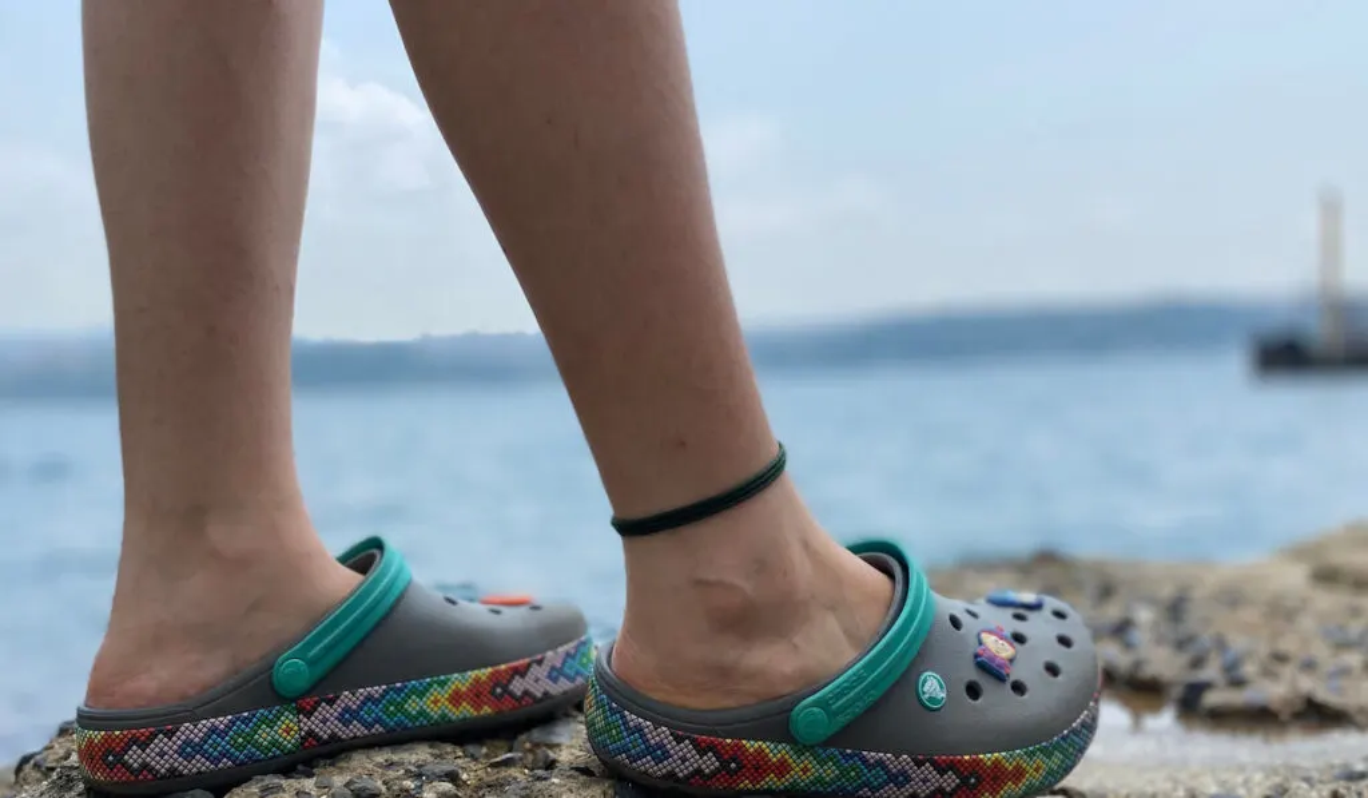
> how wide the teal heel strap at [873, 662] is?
Something like 1.9 centimetres.
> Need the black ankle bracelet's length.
Best guess, 8.7 centimetres.
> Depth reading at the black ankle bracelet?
Roughly 87.4 centimetres.
